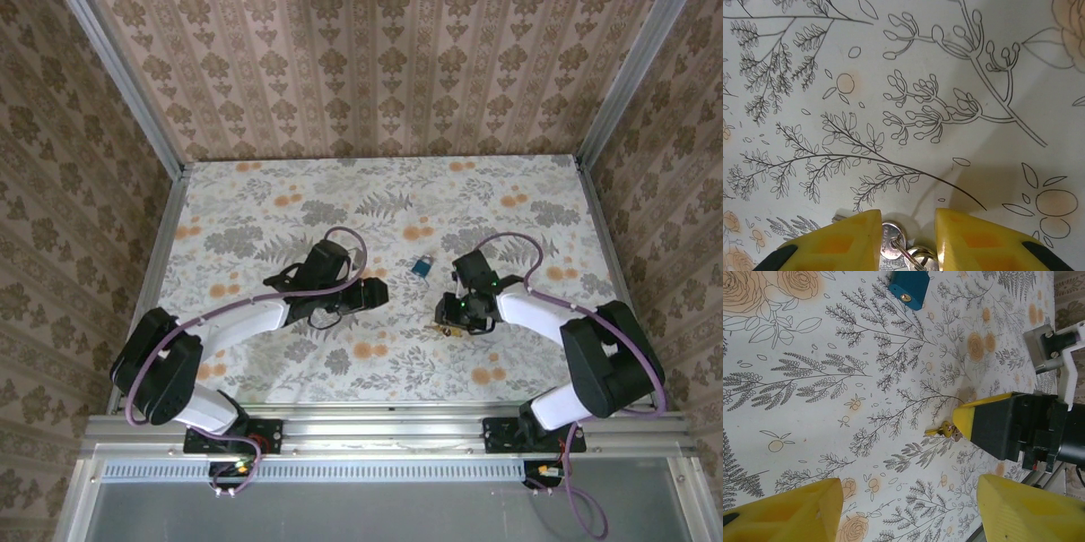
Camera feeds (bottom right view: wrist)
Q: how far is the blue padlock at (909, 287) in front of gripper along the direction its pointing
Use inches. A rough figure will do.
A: 6
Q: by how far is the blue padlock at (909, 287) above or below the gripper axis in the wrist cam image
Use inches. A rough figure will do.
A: 3 up
